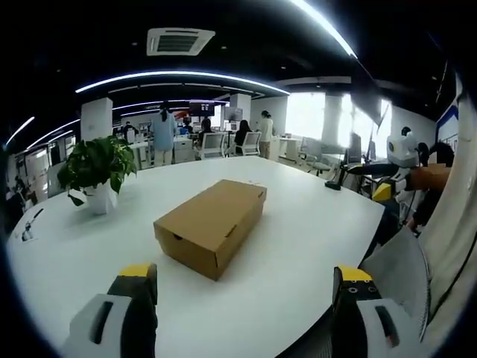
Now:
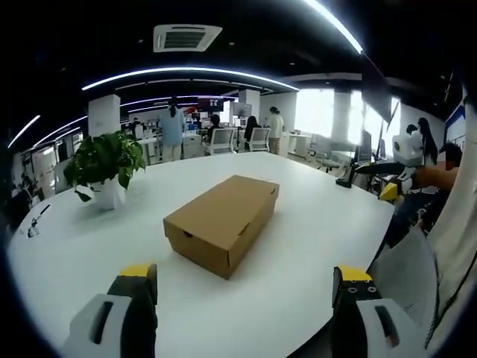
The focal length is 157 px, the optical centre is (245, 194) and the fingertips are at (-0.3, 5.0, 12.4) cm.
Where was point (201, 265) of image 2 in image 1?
[190, 266]
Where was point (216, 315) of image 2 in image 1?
[206, 315]
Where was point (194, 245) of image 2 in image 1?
[183, 247]
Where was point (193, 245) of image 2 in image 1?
[182, 247]
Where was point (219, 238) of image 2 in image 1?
[207, 240]
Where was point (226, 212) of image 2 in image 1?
[214, 215]
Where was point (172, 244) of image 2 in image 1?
[162, 246]
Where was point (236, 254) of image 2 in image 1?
[224, 256]
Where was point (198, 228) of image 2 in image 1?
[187, 231]
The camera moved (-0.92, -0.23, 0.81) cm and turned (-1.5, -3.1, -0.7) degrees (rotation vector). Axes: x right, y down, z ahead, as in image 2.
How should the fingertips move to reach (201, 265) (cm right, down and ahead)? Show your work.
Same point in image 1: (190, 266)
Lens distortion: too large to triangulate
Estimated depth ≈ 28.9 cm
Right of the camera ≈ -9.0 cm
Down from the camera ≈ 14.4 cm
From the fingertips = (right, down, depth) − fingertips = (-9.0, 14.4, 28.9) − (-0.3, 5.0, 12.4) = (-8.7, 9.4, 16.5) cm
If I closed now, would that point be between the fingertips? no
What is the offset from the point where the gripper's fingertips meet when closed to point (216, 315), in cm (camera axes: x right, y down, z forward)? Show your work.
Same point in image 1: (206, 315)
Lens distortion: too large to triangulate
Estimated depth ≈ 20.1 cm
Right of the camera ≈ -4.8 cm
Down from the camera ≈ 20.0 cm
From the fingertips = (right, down, depth) − fingertips = (-4.8, 20.0, 20.1) − (-0.3, 5.0, 12.4) = (-4.5, 15.0, 7.7) cm
If I closed now, would that point be between the fingertips? no
